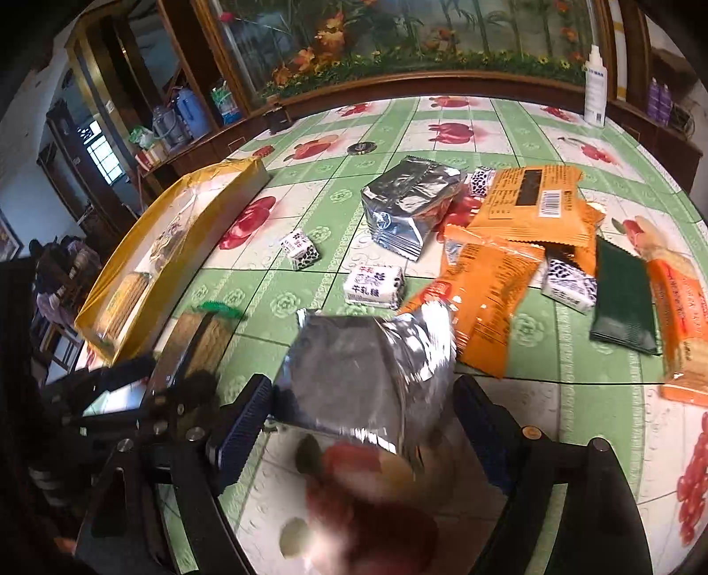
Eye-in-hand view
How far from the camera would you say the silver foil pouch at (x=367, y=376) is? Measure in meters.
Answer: approx. 0.106 meters
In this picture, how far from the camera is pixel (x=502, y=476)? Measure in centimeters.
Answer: approx. 5.9 centimeters
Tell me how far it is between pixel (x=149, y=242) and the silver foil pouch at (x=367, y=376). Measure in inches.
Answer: approx. 15.9 inches
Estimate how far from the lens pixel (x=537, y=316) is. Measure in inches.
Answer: approx. 5.1 inches
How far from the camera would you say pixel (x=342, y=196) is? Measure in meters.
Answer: approx. 0.243 meters
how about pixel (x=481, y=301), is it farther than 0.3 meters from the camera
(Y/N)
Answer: N
